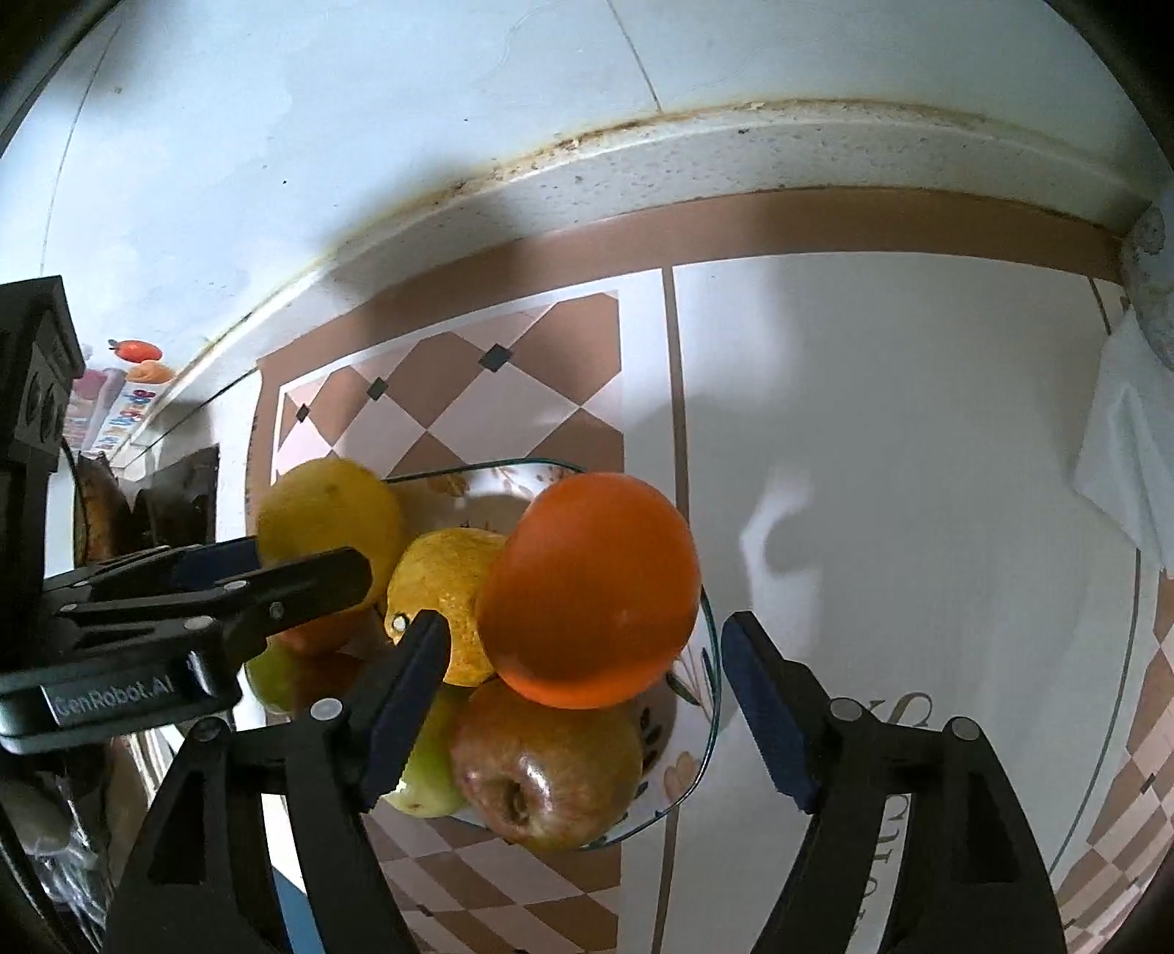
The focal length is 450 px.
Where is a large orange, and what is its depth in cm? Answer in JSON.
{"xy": [588, 597], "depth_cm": 9.4}
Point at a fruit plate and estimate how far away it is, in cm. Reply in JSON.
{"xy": [483, 494], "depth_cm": 17.4}
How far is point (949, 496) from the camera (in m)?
0.12
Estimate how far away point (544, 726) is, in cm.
11.6
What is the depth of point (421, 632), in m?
0.10
